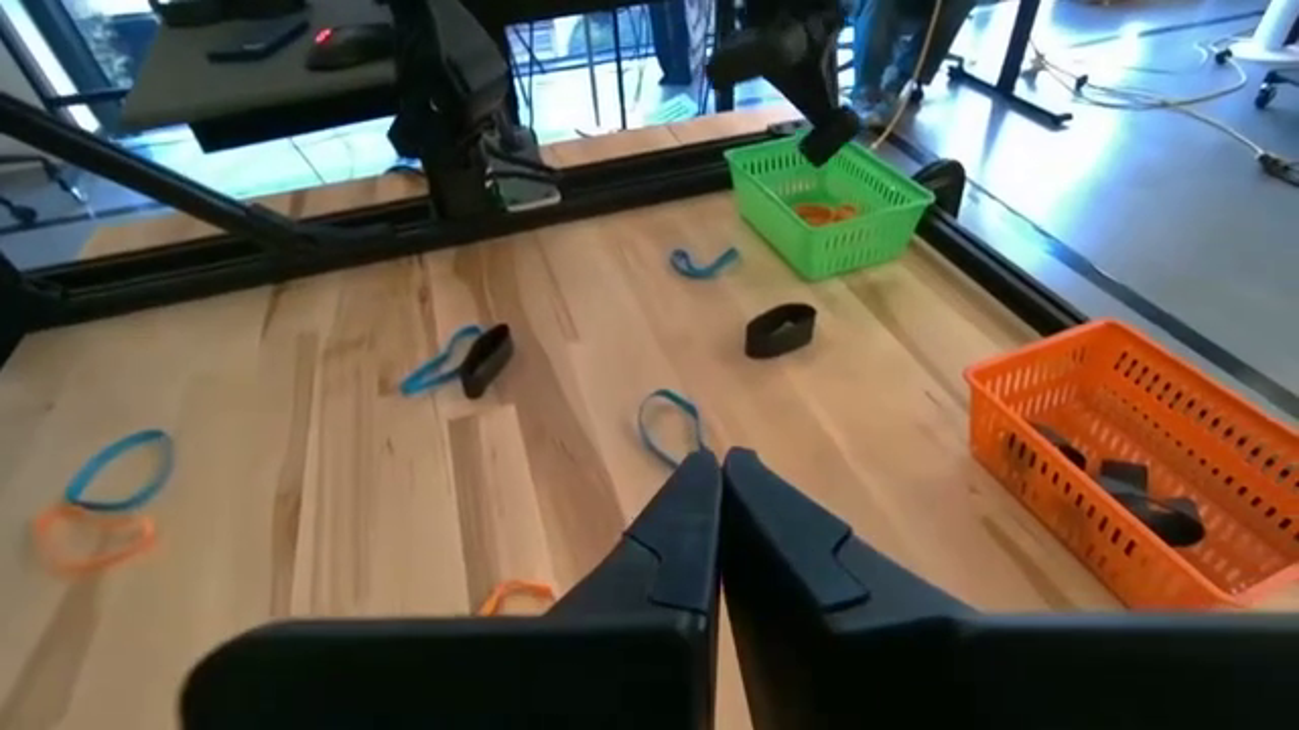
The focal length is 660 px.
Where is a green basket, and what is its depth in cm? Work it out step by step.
Pixel: (877, 244)
Endpoints: (748, 221), (911, 180)
Size in pixels = √((911 − 748)² + (221 − 180)²) = 168 px
True size ≈ 13.5 cm
Depth = focal length × true size ÷ size in pixels = 660 × 13.5 ÷ 168 = 53.0 cm
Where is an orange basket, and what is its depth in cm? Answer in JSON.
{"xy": [1092, 384], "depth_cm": 39.6}
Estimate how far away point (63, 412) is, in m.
0.450
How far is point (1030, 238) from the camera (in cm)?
205.1
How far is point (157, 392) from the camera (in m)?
0.460
